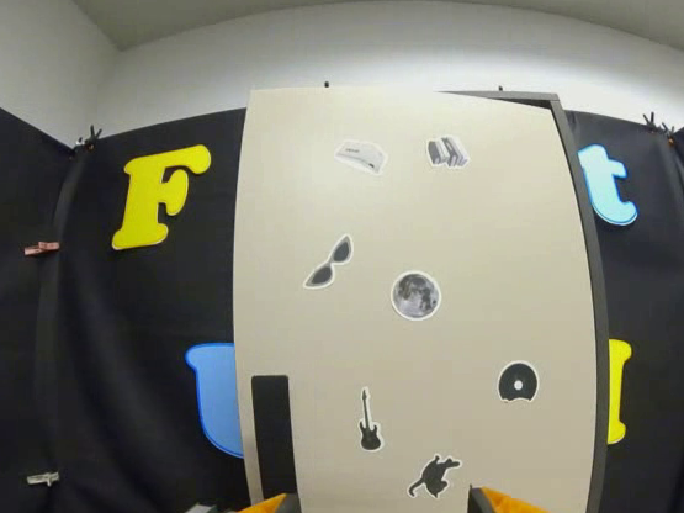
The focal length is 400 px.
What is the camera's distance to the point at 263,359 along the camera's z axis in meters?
0.36

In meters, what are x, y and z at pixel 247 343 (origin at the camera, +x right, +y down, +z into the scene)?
(-0.089, 0.090, 0.360)

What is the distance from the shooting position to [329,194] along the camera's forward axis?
399 mm

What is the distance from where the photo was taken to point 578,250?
37.0 centimetres

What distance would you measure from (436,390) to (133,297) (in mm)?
840

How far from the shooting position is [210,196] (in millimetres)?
986

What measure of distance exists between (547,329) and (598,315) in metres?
0.06

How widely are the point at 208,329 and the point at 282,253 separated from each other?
58.5 cm

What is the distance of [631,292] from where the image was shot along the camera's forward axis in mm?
838

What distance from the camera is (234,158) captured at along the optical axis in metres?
1.02

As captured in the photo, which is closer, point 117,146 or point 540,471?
point 540,471

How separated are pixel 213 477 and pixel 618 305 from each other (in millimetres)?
1108

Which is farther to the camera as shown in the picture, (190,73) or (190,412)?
(190,73)

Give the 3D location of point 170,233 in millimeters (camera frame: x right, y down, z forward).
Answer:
(-432, -81, 963)

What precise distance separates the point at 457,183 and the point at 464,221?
0.05 m

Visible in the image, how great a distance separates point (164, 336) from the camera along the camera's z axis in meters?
0.88

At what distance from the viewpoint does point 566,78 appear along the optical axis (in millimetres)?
1074

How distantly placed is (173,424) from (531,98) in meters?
1.01

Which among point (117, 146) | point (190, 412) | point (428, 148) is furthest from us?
point (117, 146)

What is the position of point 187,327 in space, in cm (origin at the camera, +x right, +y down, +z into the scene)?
(-36.2, 17.5, 88.3)

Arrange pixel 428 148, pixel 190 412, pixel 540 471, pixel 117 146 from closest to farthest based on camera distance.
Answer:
pixel 540 471 → pixel 428 148 → pixel 190 412 → pixel 117 146

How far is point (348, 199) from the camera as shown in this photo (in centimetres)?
39.7

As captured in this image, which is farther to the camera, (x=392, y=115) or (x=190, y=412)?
(x=190, y=412)
